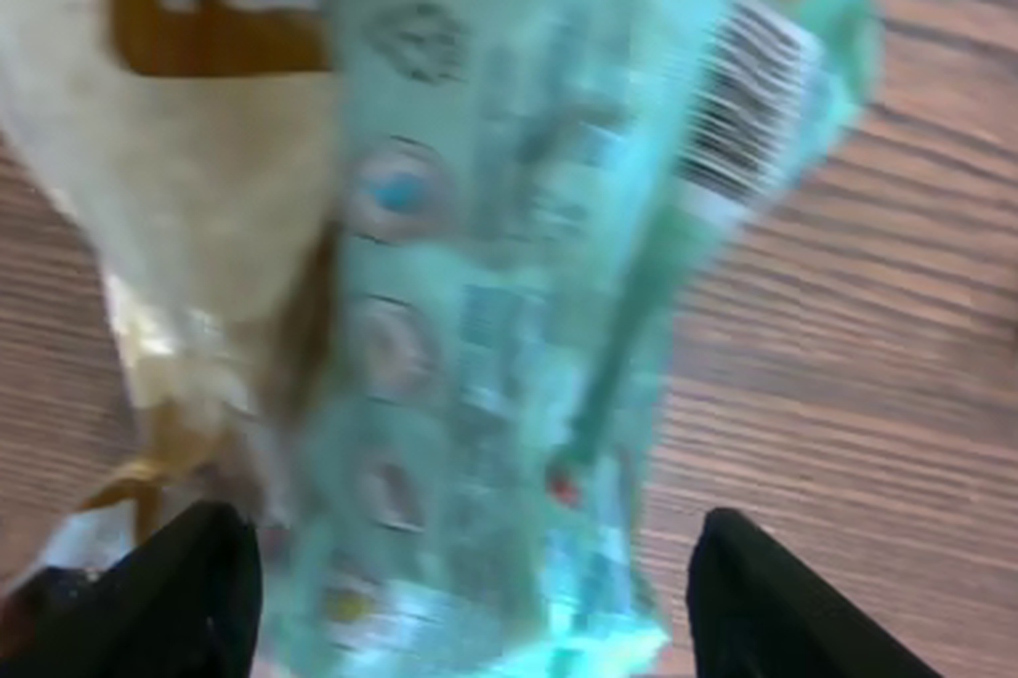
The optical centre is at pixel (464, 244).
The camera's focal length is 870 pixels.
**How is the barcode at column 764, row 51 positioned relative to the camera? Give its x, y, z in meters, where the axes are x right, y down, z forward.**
(0.038, -0.024, 0.107)

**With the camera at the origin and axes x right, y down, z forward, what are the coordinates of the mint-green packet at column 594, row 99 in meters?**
(0.016, -0.017, 0.103)

